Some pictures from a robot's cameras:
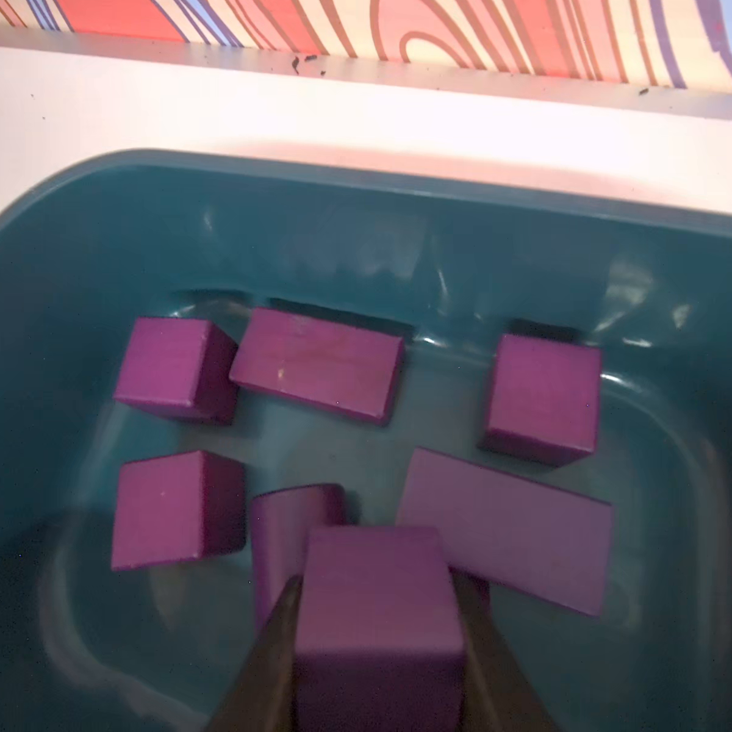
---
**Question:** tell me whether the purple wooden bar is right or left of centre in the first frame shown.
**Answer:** Right.

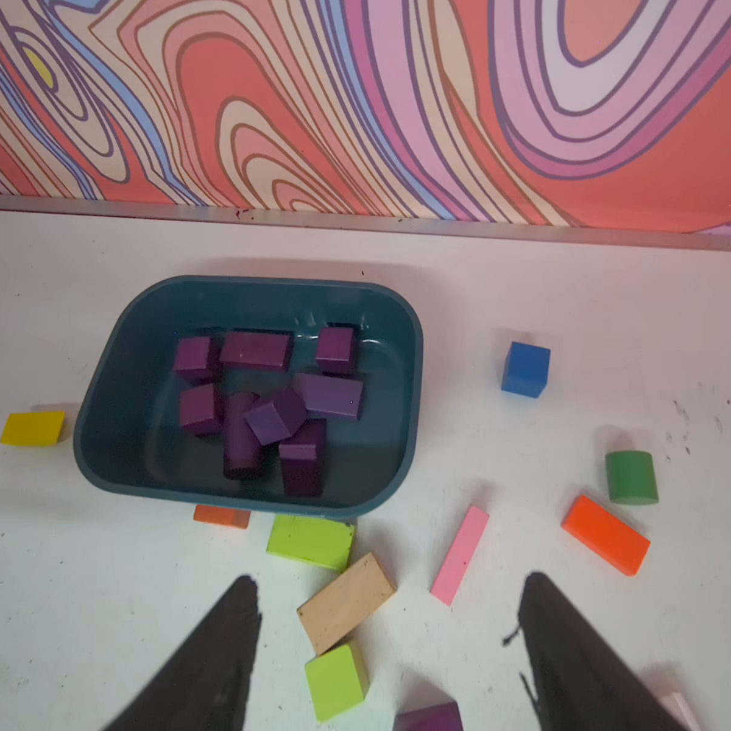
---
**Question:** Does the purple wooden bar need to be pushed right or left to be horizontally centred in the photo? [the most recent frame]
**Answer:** Right.

